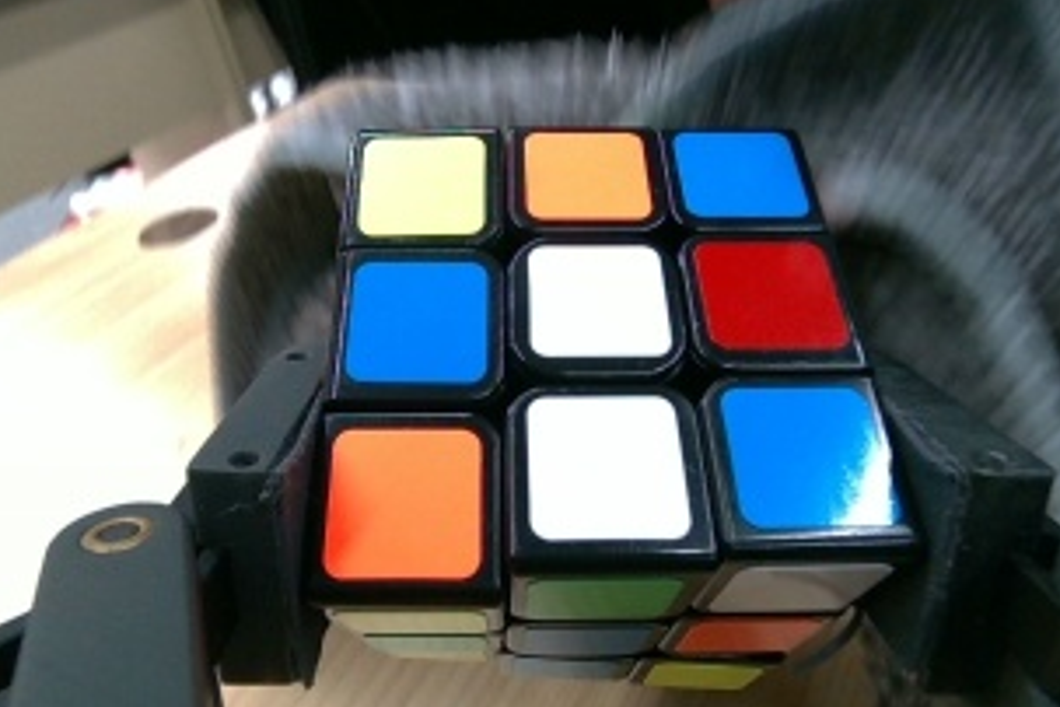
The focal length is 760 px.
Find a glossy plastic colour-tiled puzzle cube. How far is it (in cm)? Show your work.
Position in the image: (610, 505)
Endpoints: (327, 409), (876, 409)
Span in pixels = 876 − 327 = 549 px
True span ≈ 6.0 cm
Distance from the camera = focal length × true span ÷ span in pixels = 760 × 6.0 ÷ 549 = 8.3 cm
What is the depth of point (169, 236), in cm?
44.6
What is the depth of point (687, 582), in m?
0.08
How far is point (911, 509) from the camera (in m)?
0.08
